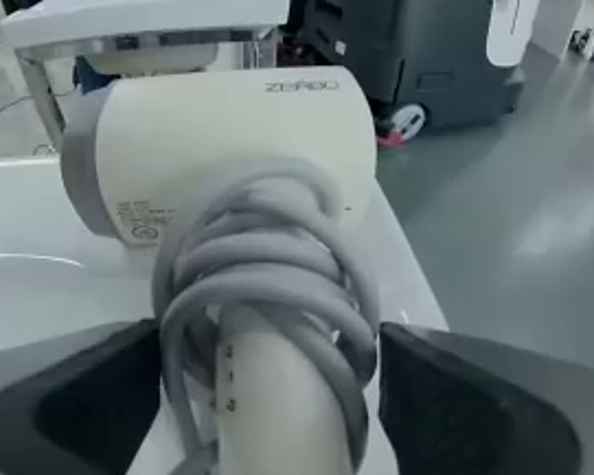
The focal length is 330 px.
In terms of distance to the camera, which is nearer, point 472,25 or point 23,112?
point 472,25

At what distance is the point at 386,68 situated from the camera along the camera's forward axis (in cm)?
78.9

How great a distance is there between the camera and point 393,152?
36.51 inches

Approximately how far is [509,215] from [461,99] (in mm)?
376

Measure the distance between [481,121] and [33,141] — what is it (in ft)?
6.774

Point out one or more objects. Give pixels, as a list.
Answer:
- white hair dryer (224,174)

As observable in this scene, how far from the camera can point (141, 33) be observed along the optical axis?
39.7 centimetres

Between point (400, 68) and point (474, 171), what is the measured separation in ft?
1.274

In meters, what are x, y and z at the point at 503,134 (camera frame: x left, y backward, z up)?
(-0.754, -1.066, 0.340)

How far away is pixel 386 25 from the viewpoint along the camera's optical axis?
0.719m

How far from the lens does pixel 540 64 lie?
159.6 centimetres

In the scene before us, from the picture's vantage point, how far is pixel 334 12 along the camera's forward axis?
84.5 centimetres

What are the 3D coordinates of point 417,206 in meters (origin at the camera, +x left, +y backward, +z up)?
(-0.306, -0.823, 0.070)

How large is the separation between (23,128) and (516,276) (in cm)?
223.6

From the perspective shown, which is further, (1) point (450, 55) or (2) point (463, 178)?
(2) point (463, 178)

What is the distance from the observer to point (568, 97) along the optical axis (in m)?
1.358

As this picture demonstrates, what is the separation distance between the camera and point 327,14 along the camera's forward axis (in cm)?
87.4

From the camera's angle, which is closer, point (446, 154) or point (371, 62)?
point (371, 62)
